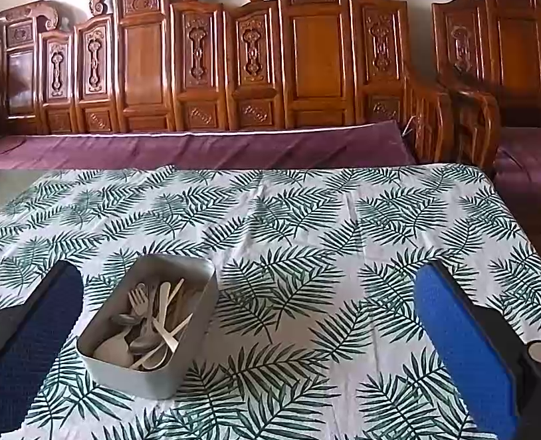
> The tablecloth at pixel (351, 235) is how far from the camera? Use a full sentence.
The camera sees the tablecloth at pixel (351, 235) at a depth of 675 mm.
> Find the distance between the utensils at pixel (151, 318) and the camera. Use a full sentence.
The utensils at pixel (151, 318) appear at a camera distance of 513 mm.
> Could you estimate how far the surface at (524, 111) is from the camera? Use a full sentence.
Looking through the camera, the surface at (524, 111) is about 1310 mm away.
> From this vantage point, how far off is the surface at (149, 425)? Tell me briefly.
The surface at (149, 425) is at a depth of 386 mm.
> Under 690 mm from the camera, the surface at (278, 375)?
yep
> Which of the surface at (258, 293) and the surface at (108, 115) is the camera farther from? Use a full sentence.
Between the surface at (108, 115) and the surface at (258, 293), the one that lies farther from the camera is the surface at (108, 115).
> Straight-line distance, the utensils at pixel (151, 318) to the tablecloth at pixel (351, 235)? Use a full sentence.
As the crow flies, the utensils at pixel (151, 318) to the tablecloth at pixel (351, 235) is 345 mm.
